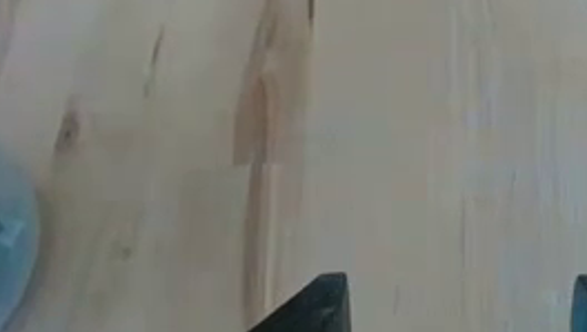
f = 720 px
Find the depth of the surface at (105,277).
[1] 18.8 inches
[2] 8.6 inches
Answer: [2]
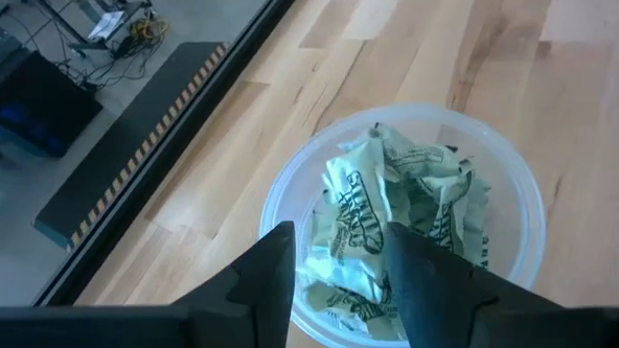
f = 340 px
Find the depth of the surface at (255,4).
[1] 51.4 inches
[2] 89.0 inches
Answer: [2]
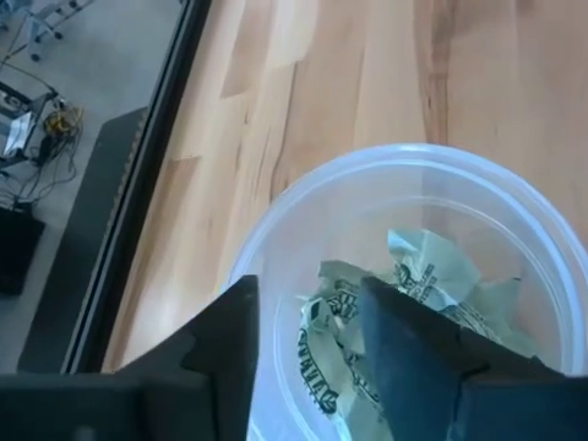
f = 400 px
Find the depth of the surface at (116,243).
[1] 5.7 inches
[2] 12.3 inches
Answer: [2]
